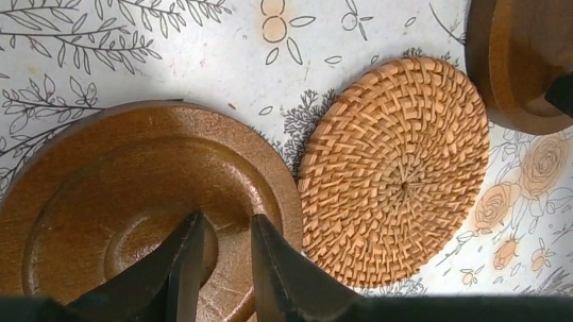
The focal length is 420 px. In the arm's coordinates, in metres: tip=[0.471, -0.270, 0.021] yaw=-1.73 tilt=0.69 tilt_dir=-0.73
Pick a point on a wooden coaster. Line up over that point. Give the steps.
Wooden coaster: pixel (392, 172)
Going straight down, the gripper lands at: (225, 220)
Error right in the picture ≈ 0.079 m
Error up in the picture ≈ 0.007 m
Picture right, in the arm's axes = (cos(yaw), sin(yaw)) = (cos(-1.73), sin(-1.73)) = (-0.159, -0.987)
Picture up, in the arm's axes = (-sin(yaw), cos(yaw)) = (0.987, -0.159)
Move = error right * picture right + error up * picture up = 0.079 * (-0.159, -0.987) + 0.007 * (0.987, -0.159) = (-0.006, -0.079) m
Target = tip + move = (0.471, -0.270) + (-0.006, -0.079) = (0.465, -0.349) m
Length of the move = sqrt((-0.006)^2 + (-0.079)^2) = 0.079 m
Lined up already (within 0.02 m)? 0.079 >= 0.02, so no
